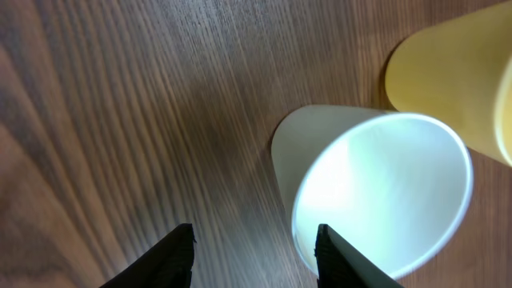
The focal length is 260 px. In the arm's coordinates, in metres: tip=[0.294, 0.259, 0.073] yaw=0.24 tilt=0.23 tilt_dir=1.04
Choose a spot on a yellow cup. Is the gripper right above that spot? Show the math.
Yellow cup: at (449, 72)
Where the gripper would land: (235, 157)
Error right in the image ≈ 0.093 m
Error up in the image ≈ 0.059 m
Image right, in the arm's axes = (cos(yaw), sin(yaw)) = (cos(0.24), sin(0.24)) = (0.971, 0.238)
Image up, in the arm's axes = (-sin(yaw), cos(yaw)) = (-0.238, 0.971)
Move = error right × image right + error up × image up = 0.093 × (0.971, 0.238) + 0.059 × (-0.238, 0.971) = (0.076, 0.079) m
New position = tip + move = (0.294, 0.259) + (0.076, 0.079) = (0.370, 0.338) m
Distance to move = √(0.076² + 0.079²) = 0.110 m
Lined up (within 0.02 m)? 0.110 ≥ 0.02, so no
